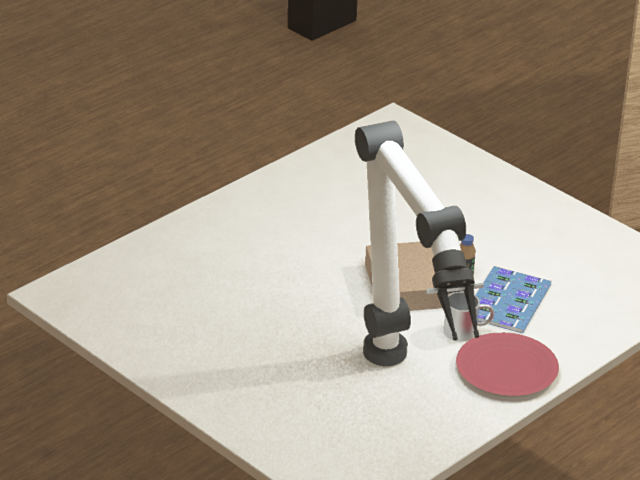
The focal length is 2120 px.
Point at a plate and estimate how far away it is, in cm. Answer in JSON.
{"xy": [507, 363], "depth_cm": 470.4}
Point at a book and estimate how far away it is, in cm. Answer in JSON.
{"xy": [511, 298], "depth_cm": 489.4}
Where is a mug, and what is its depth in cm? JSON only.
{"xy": [464, 317], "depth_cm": 473.3}
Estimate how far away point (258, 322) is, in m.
4.807
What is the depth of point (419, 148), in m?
5.445
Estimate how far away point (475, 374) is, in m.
4.659
